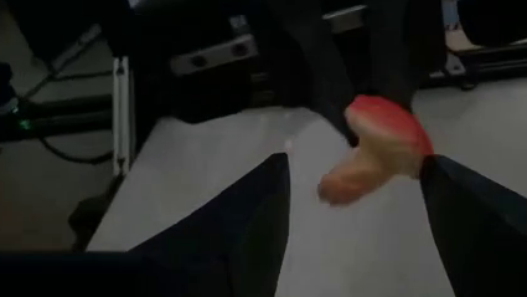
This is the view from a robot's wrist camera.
> Distance between end-effector fingertips and the red radish at (389, 153)? Use meters.
0.022
